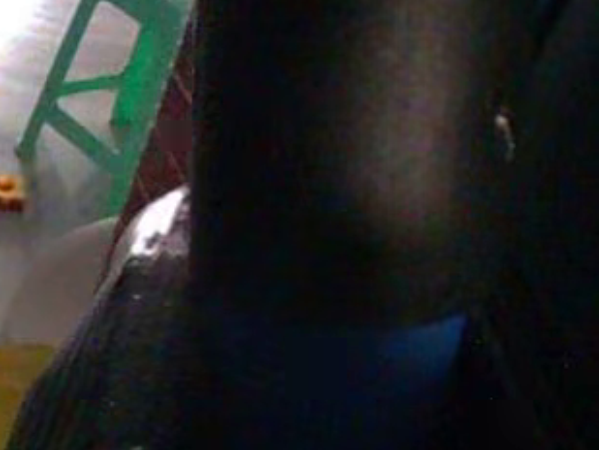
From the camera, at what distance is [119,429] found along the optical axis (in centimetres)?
6.0

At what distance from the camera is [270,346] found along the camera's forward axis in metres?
0.062

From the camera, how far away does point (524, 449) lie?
66mm

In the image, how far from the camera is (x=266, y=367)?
0.063m

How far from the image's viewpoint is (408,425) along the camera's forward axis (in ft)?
0.214

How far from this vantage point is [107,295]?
0.069m

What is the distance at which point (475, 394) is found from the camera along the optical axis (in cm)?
6.7

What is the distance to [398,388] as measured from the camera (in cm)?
6.4

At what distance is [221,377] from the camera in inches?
2.49
